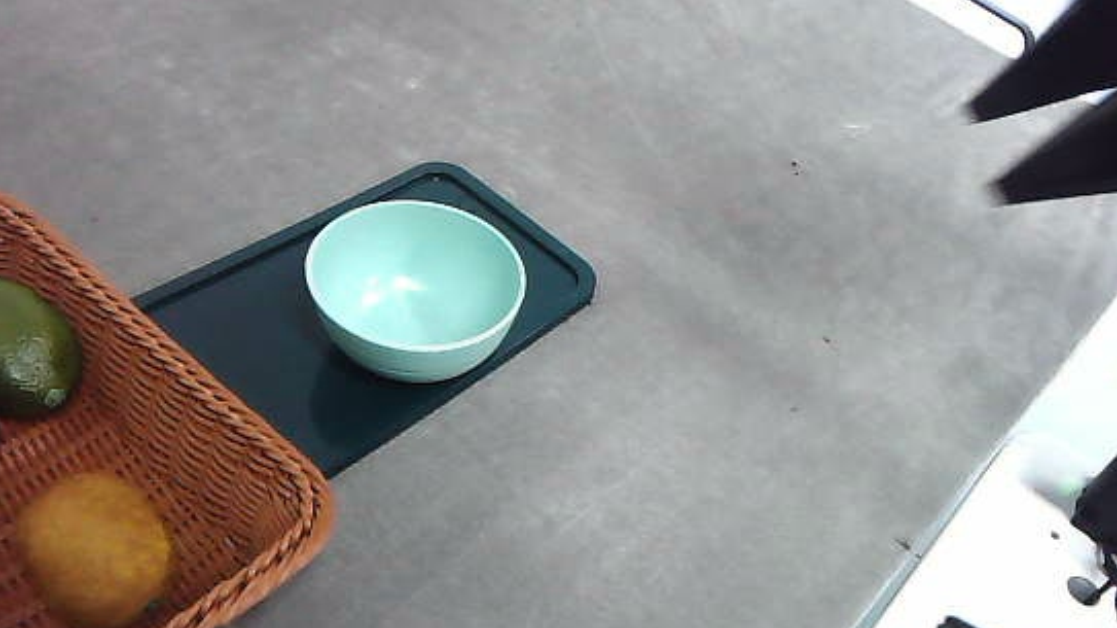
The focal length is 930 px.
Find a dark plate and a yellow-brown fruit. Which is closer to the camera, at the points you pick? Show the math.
Dark plate: pixel (249, 322), depth ≈ 55.0 cm
Yellow-brown fruit: pixel (95, 548), depth ≈ 38.7 cm
Comparison: 38.7 < 55.0
Answer: yellow-brown fruit
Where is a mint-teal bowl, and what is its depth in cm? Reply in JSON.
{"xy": [416, 289], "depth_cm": 57.9}
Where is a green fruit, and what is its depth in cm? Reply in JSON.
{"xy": [7, 340], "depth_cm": 43.6}
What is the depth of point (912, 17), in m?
0.971
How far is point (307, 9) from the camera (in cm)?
76.8
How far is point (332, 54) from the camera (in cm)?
73.5
